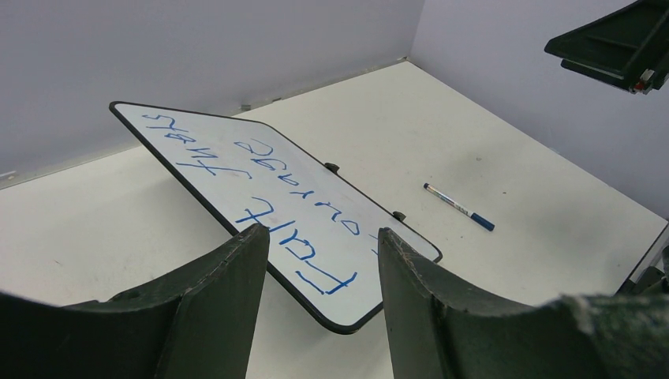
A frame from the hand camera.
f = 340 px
> Can you tell how far point (x=50, y=156) is from the camera?
a. 59.5 centimeters b. 202.8 centimeters c. 109.9 centimeters d. 374.2 centimeters
a
> From this vantage point, how far off is point (x=268, y=165)?
a. 78.2 centimeters b. 49.1 centimeters
b
> What is the distance between the camera and point (x=412, y=51)?
a. 248.7 centimeters b. 159.2 centimeters c. 101.9 centimeters
c
> Please compare point (x=143, y=84) and point (x=386, y=279) and say which is nearer to the camera.
a. point (x=143, y=84) b. point (x=386, y=279)
b
> Could you check which is nearer to the camera, point (x=137, y=193) or point (x=637, y=73)?
a. point (x=137, y=193) b. point (x=637, y=73)
b
